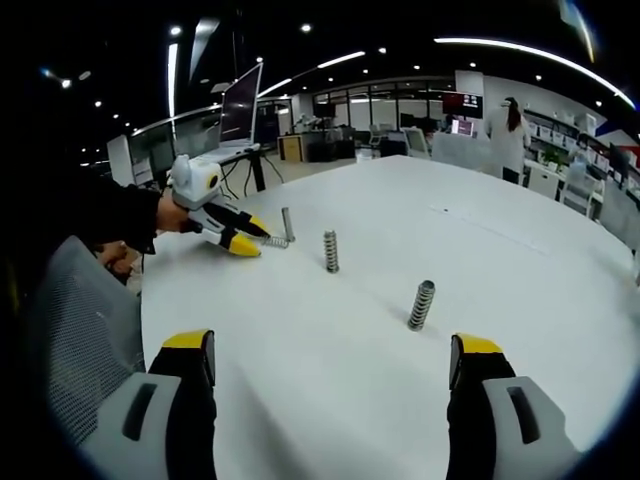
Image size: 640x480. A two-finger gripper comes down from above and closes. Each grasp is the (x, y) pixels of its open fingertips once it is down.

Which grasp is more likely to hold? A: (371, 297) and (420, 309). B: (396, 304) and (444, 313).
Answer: B

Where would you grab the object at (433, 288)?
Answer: [[402, 302], [439, 314]]

